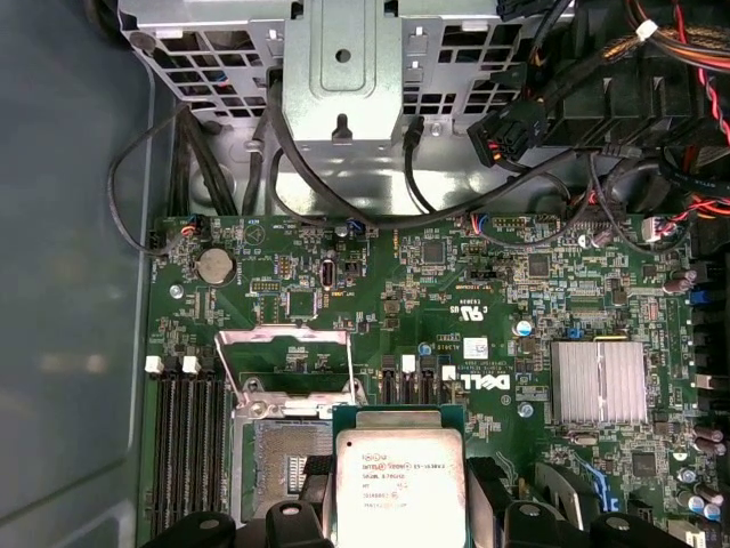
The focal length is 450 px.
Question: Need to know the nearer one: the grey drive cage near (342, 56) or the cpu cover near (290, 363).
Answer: grey drive cage

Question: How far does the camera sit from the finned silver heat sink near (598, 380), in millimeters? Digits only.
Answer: 235

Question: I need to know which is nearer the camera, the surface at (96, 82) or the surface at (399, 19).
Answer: surface at (399, 19)

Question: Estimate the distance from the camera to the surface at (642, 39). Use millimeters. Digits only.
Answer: 156

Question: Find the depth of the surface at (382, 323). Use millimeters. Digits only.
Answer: 251

